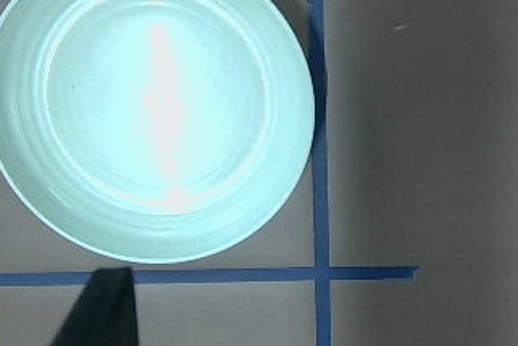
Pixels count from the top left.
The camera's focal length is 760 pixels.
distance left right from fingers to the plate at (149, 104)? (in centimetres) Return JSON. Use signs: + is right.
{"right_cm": -11.6}
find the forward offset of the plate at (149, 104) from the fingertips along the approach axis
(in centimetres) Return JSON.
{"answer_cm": 30.6}
